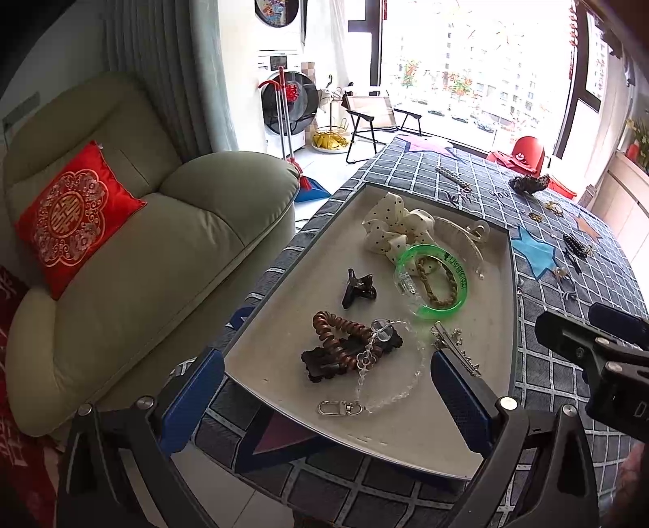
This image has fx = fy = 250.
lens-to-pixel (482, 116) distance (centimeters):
150.6
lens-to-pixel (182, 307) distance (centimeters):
44.3
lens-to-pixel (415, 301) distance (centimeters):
21.2
